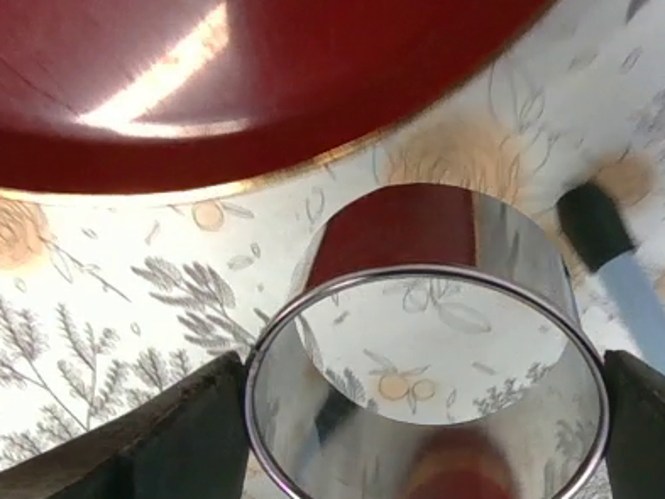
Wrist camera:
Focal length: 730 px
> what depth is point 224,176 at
The camera is 21.3 centimeters from point 224,176.
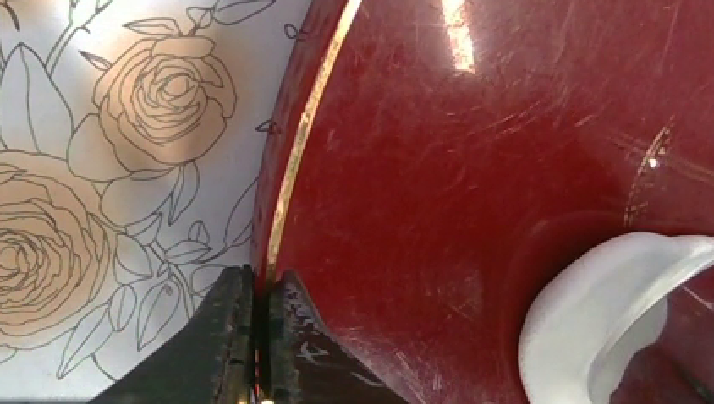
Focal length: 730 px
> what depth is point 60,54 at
The camera is 11.9 centimeters from point 60,54.
